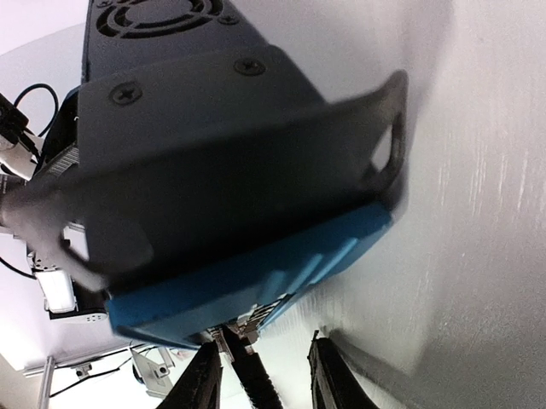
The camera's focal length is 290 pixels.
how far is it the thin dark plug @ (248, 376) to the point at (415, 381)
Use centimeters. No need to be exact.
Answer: Around 5 centimeters
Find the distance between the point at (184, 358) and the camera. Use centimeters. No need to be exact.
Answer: Around 100 centimeters
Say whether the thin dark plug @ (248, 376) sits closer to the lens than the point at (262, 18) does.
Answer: No
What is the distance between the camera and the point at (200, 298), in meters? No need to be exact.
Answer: Around 0.03 meters
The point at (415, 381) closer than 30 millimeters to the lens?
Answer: No
